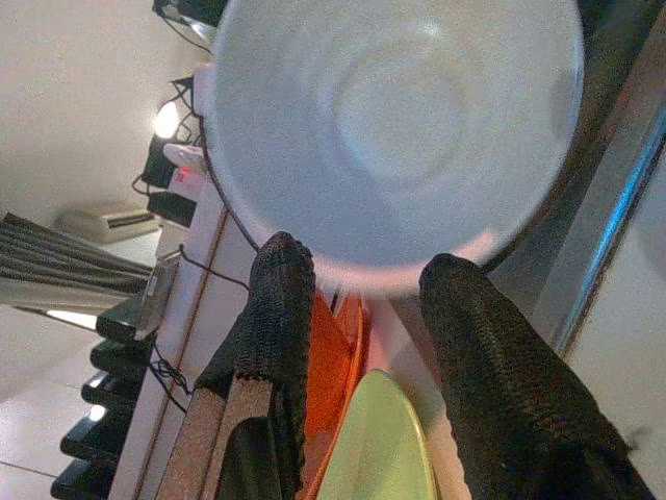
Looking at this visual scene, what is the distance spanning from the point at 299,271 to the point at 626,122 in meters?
0.13

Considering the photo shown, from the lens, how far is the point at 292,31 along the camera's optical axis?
0.677 feet

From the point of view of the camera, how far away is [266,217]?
203 millimetres

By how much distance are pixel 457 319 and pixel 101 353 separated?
0.75 metres

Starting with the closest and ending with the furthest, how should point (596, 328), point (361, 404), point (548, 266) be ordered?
point (596, 328)
point (548, 266)
point (361, 404)

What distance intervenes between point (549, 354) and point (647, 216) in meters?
0.09

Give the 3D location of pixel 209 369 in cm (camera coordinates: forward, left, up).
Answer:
(6.6, 2.0, -1.8)

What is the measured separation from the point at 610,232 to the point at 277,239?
108 mm

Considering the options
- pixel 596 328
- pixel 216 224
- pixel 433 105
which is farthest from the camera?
pixel 216 224

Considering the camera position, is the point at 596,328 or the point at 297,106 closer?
the point at 596,328

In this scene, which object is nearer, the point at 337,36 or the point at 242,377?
the point at 242,377

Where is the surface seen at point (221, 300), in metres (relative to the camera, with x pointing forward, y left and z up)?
(0.623, 0.170, -0.070)

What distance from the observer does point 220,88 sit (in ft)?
0.68

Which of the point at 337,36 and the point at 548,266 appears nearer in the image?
the point at 548,266

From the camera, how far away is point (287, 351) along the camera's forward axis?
6.8 cm

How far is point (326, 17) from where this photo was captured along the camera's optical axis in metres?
0.20

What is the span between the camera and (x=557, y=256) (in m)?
0.15

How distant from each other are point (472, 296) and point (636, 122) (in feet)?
0.36

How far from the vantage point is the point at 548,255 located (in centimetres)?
15.6

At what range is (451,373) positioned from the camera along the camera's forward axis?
80 mm

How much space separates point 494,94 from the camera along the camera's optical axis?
17.2cm

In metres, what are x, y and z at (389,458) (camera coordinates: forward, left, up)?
(0.229, -0.029, -0.112)

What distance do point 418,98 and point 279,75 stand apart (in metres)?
0.07
